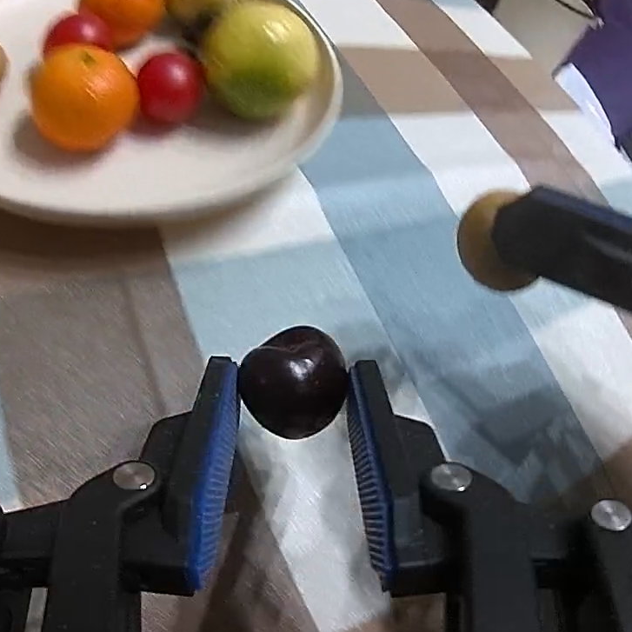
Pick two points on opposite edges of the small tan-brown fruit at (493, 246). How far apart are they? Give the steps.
Actual span ≈ 2.8 cm
Opposite edges: (484, 193), (501, 292)
Span in the image = √((501 − 484)² + (292 − 193)²) = 100 px
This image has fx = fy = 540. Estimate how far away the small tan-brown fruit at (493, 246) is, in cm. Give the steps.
Distance from the camera = focal length × actual span / span in the image = 540 × 2.8 / 100 = 15.1 cm
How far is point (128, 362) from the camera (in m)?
0.15
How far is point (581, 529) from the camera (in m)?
0.07
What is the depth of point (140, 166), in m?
0.20
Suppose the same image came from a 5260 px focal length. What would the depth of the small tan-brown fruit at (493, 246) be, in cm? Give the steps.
Distance from the camera = focal length × actual span / span in the image = 5260 × 2.8 / 100 = 147.3 cm
